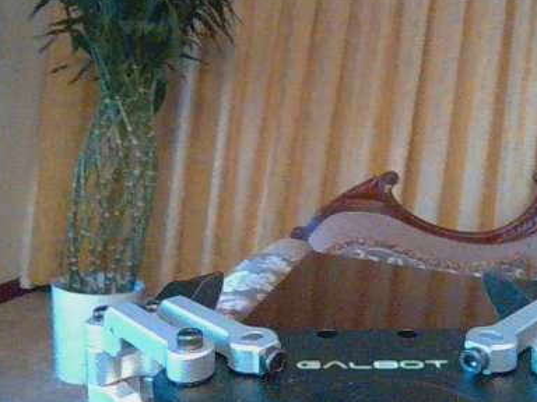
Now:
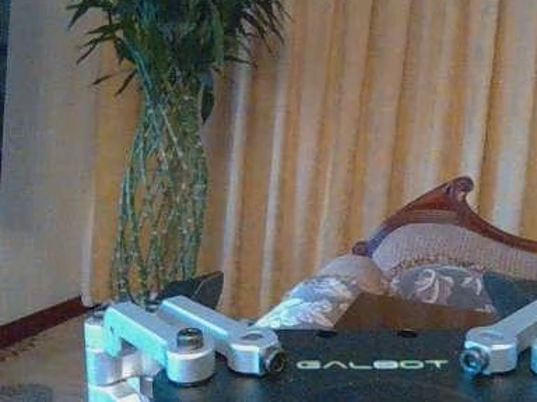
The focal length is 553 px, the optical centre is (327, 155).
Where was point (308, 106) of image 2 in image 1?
[252, 103]
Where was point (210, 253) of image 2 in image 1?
[156, 236]
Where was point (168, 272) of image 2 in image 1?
[117, 253]
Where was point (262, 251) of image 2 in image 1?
[203, 237]
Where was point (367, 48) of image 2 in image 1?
[308, 52]
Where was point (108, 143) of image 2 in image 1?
[53, 129]
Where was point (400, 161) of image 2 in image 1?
[335, 156]
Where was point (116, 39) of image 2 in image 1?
[74, 32]
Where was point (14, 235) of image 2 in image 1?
out of view
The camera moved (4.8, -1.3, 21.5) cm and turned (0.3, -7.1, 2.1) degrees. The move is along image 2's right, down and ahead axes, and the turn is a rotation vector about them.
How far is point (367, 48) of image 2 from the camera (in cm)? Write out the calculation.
In image 1: (308, 52)
Lens distortion: small
Corrected for the turn = (308, 52) rotated by (-0.3, 7.1, -2.1) degrees = (373, 54)
Disparity in x = 373 - 367 = 6 px, too small to triangulate
Depth ~ 241.7 cm
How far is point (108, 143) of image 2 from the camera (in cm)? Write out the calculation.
In image 1: (53, 129)
Lens distortion: small
Corrected for the turn = (53, 129) rotated by (-0.3, 7.1, -2.1) degrees = (133, 141)
Disparity in x = 133 - 108 = 25 px
Pixels from centre = 133 - 327 = -194 px
Depth = (focal length * move right - pixels from centre * move ahead) / disparity = (553 * 4.8 - (-194) * 21.5) / 25 = (2654.4 - (-4171)) / 25 = 6825.4 / 25 = 273.0 cm
